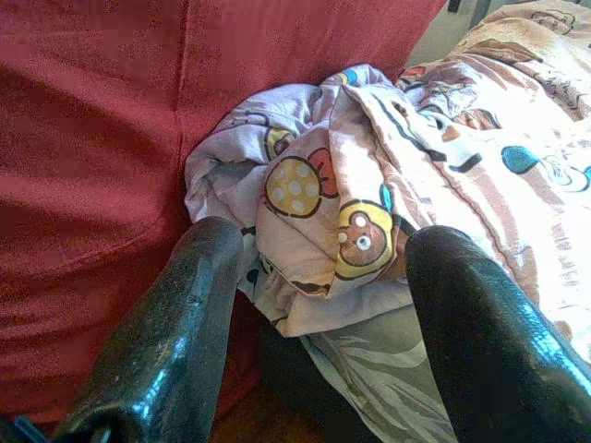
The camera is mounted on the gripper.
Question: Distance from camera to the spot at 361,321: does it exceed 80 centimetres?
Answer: No.

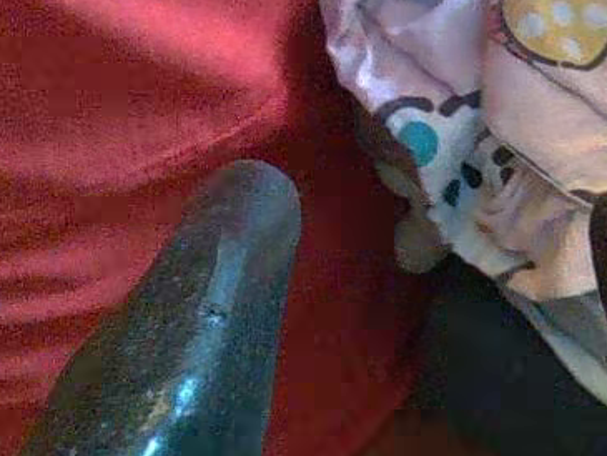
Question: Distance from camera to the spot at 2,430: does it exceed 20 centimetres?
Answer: Yes.

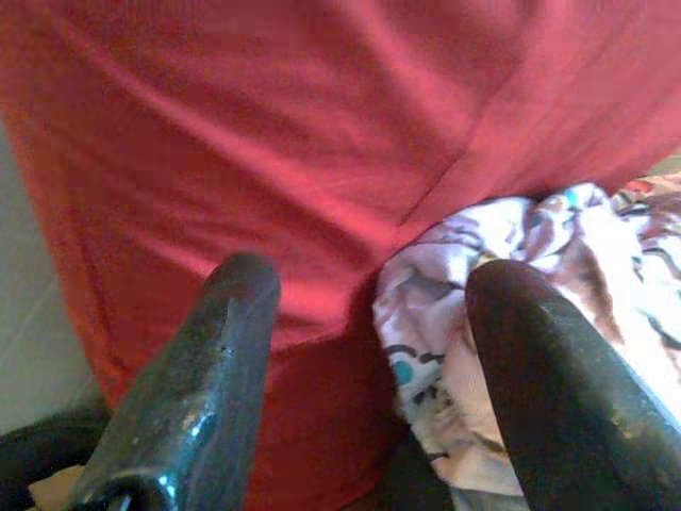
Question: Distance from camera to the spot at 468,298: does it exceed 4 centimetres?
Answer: Yes.

